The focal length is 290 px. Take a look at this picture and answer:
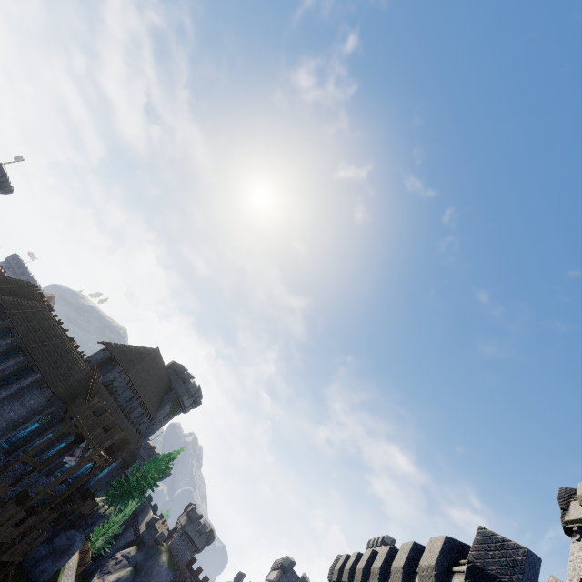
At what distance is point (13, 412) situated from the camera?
83.7 feet

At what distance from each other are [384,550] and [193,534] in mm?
56179

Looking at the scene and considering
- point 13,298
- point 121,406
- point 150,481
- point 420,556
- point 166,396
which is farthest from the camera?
point 166,396

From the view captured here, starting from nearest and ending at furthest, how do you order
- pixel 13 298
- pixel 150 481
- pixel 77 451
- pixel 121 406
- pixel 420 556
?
pixel 420 556
pixel 77 451
pixel 13 298
pixel 121 406
pixel 150 481

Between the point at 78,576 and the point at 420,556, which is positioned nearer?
the point at 420,556

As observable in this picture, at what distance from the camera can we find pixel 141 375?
41.2 meters

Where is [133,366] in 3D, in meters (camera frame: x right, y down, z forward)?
(-21.37, 10.16, 39.41)

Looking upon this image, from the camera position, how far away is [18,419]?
2627cm

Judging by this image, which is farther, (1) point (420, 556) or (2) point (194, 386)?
(2) point (194, 386)

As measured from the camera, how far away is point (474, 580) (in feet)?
28.5

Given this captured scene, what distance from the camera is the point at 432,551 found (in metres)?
11.4

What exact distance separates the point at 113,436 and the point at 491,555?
29.2 metres

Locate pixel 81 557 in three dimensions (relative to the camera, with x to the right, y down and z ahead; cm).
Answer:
(-3289, 4188, 4566)

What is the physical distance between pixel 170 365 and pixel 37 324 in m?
25.3

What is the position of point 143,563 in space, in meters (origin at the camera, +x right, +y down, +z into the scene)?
(-25.07, 46.21, 49.38)

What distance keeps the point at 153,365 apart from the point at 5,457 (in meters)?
18.4

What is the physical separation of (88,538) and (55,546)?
17513 millimetres

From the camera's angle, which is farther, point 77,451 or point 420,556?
point 77,451

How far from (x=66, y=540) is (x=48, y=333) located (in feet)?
88.0

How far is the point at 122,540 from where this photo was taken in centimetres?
5725

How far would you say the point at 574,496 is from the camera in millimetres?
23641

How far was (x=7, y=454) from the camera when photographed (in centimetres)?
2731

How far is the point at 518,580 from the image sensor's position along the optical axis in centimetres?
816
